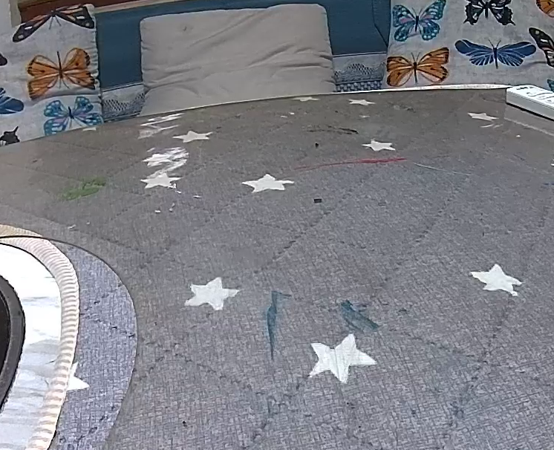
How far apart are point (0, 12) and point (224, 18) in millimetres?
811

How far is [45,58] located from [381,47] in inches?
41.45

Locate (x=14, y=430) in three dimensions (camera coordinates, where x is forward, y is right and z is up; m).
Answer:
(0.167, -0.092, -0.066)

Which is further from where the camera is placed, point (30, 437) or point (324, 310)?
point (324, 310)

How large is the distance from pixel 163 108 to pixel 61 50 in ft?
1.22

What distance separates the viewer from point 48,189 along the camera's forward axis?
0.36 metres

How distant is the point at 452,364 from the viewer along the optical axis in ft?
0.59

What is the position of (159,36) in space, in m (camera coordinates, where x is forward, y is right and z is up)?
(1.638, -0.370, 0.591)

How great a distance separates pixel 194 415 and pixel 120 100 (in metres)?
1.65

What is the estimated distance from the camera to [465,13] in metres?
1.67

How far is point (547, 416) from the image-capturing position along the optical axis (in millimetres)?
153

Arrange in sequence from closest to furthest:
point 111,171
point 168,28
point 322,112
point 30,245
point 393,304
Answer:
point 393,304 < point 30,245 < point 111,171 < point 322,112 < point 168,28

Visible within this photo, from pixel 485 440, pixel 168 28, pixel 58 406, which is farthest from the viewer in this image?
pixel 168 28

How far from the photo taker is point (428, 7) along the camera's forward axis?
170.1 centimetres

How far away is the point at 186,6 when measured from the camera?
1.71 meters

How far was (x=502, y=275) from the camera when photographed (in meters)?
0.23

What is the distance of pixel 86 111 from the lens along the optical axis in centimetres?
159.9

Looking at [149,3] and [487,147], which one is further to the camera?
[149,3]

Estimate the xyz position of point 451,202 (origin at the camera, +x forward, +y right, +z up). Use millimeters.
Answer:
(296, 95, 14)

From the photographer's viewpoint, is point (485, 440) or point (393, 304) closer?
point (485, 440)

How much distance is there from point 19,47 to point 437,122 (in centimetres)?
148.4

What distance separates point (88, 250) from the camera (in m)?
0.27

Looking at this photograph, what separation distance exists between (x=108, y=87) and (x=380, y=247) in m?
1.60
